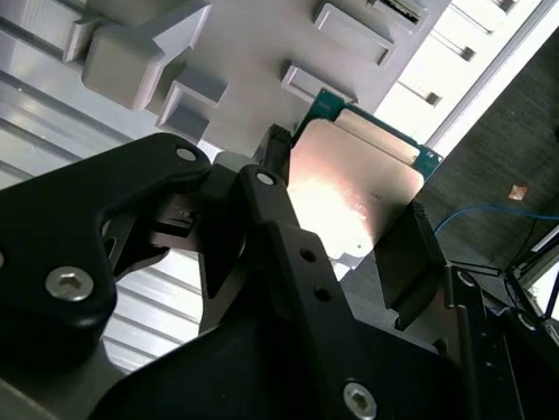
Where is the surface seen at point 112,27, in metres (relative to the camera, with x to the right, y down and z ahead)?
(-0.072, -0.079, 0.195)

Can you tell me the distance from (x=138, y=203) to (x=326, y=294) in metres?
0.043

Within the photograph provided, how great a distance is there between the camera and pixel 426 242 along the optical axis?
0.434 feet

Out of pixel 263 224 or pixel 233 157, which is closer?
pixel 263 224

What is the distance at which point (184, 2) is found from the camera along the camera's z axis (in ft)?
1.013

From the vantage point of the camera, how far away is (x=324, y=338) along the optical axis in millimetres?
70

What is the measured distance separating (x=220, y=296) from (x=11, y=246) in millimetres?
45

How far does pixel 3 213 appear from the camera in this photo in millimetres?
72

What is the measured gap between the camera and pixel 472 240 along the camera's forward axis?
1.397 meters

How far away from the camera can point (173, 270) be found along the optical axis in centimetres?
44.2

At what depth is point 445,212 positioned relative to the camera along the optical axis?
4.432 feet

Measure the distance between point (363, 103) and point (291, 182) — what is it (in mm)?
214

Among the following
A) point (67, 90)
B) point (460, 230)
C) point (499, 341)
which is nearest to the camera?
point (499, 341)

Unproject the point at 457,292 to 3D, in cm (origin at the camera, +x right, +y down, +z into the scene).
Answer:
(4.4, 2.0, 10.7)

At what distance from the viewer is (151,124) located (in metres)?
0.363

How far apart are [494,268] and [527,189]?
25.4cm

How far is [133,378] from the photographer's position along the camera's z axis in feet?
0.203

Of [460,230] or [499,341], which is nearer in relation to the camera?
[499,341]

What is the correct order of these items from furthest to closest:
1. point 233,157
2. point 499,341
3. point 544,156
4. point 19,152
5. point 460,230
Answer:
point 460,230
point 544,156
point 19,152
point 233,157
point 499,341

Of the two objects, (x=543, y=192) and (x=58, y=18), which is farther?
(x=543, y=192)

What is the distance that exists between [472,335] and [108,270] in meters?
0.072

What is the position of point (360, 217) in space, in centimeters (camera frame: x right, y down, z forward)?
(2.8, 0.3, 15.1)

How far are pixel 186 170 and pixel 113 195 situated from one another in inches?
0.85
